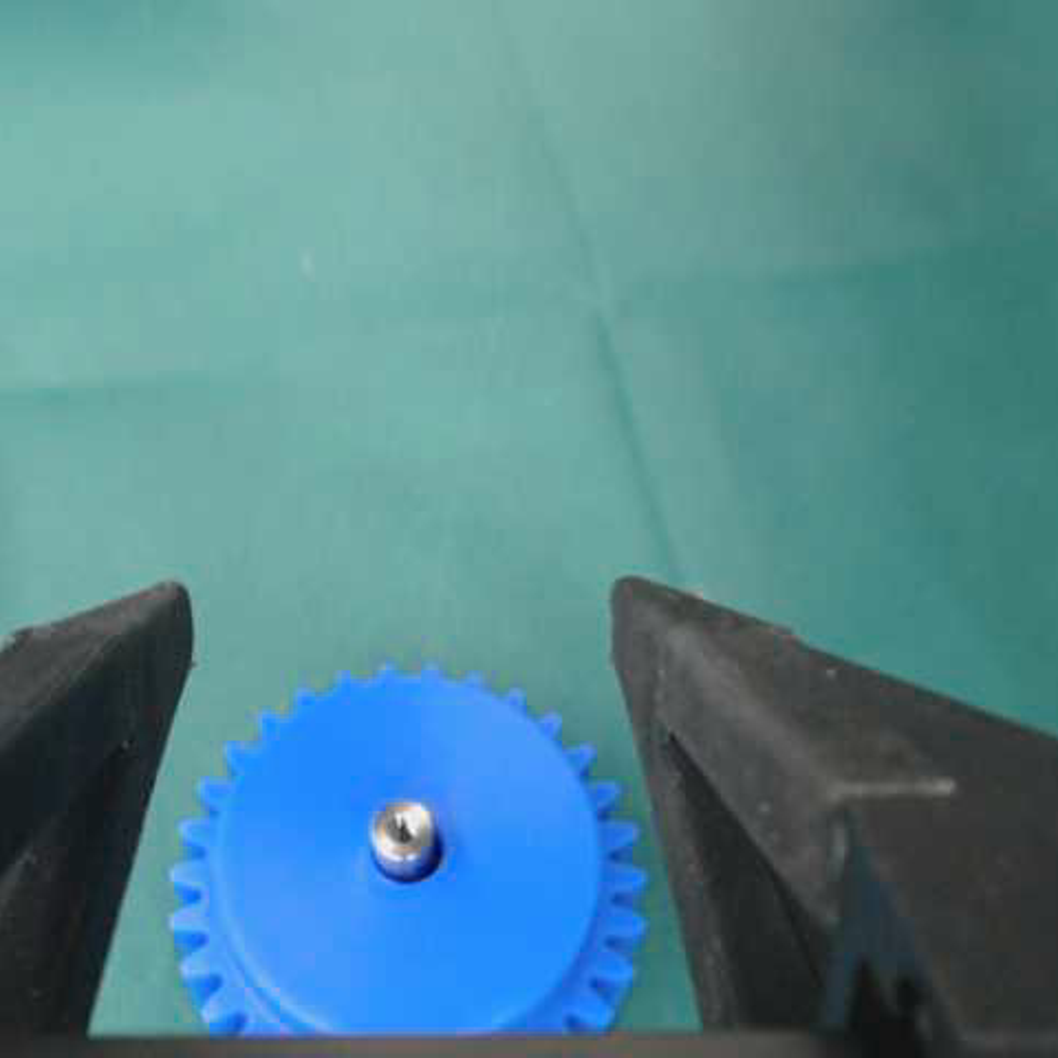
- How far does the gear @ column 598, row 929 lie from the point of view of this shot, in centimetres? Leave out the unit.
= 24.6
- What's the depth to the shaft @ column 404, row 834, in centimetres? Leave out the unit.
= 24.5
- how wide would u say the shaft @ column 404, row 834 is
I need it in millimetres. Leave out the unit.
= 12
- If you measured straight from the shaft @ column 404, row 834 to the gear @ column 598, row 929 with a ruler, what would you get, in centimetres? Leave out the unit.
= 3.7
